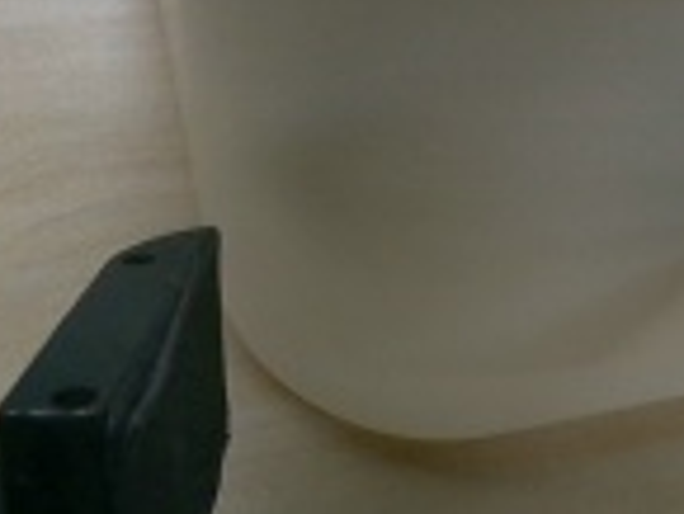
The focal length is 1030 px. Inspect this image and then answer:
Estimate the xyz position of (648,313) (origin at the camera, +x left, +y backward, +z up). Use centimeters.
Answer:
(-3.1, -10.1, -0.6)

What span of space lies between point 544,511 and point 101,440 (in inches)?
3.65

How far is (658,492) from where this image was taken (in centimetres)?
14.9

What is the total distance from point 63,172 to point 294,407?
5.8 centimetres

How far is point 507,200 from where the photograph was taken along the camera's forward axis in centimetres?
8.5

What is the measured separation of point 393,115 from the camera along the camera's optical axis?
0.079 m

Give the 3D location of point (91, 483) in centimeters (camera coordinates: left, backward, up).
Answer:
(1.6, -7.0, -1.5)

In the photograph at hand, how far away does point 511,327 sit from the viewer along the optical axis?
0.321ft

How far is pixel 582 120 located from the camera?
0.079 m

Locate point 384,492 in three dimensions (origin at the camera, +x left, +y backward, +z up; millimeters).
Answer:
(-6, -146, -33)

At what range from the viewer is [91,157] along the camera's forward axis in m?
0.177

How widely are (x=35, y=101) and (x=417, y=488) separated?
0.096 metres

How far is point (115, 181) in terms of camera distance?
17.4cm

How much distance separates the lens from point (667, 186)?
8.6 cm

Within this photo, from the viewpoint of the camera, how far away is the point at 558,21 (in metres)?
0.071
